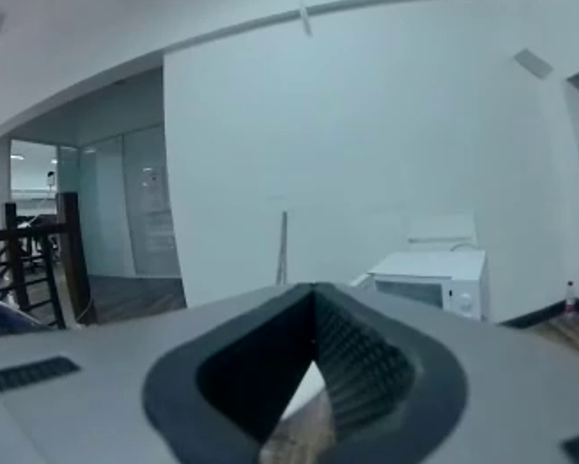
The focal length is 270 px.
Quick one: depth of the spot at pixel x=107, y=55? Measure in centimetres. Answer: The spot at pixel x=107, y=55 is at a depth of 152 centimetres.
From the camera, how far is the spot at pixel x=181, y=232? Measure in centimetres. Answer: The estimated depth of the spot at pixel x=181, y=232 from the camera is 165 centimetres.
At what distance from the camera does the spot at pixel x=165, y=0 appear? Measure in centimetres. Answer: The spot at pixel x=165, y=0 has a depth from the camera of 135 centimetres.
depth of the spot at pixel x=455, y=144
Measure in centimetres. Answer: The distance from the camera to the spot at pixel x=455, y=144 is 122 centimetres.
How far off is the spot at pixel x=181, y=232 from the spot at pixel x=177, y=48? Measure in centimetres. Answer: The distance separating the spot at pixel x=177, y=48 and the spot at pixel x=181, y=232 is roughly 121 centimetres.
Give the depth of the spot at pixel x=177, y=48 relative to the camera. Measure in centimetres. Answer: In camera coordinates, the spot at pixel x=177, y=48 has a depth of 144 centimetres.
